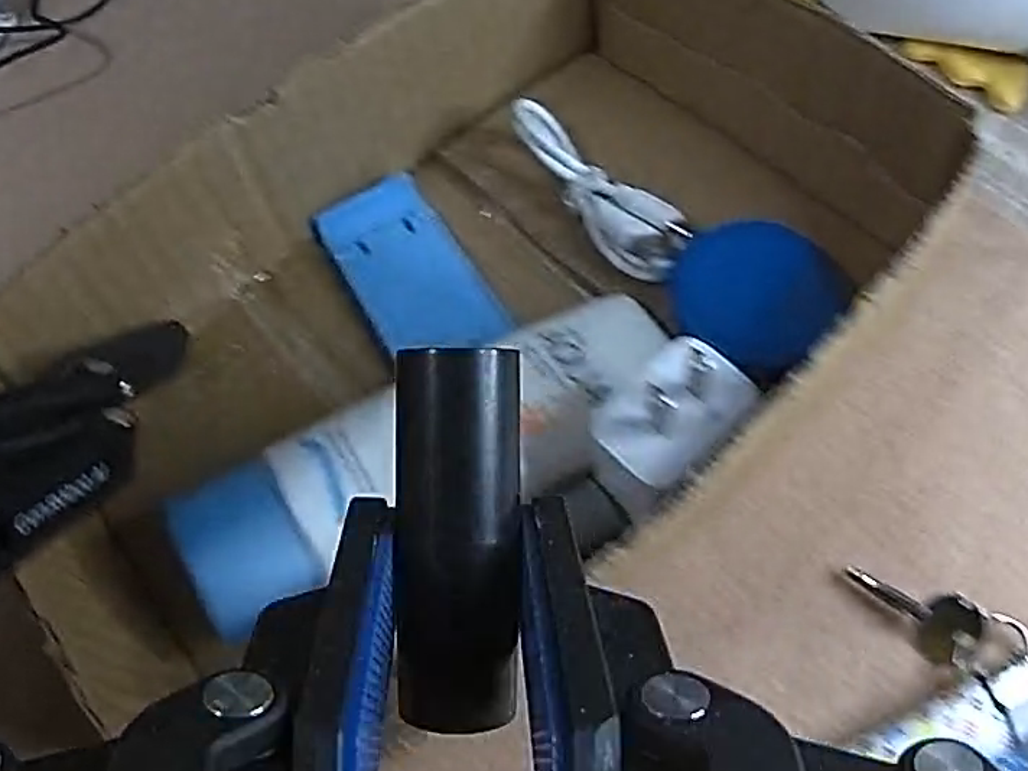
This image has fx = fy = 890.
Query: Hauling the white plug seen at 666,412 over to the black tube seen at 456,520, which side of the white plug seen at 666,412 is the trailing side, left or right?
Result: Right.
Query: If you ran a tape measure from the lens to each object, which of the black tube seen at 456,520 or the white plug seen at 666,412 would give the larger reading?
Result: The white plug.
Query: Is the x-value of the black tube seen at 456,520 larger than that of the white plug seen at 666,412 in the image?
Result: No.
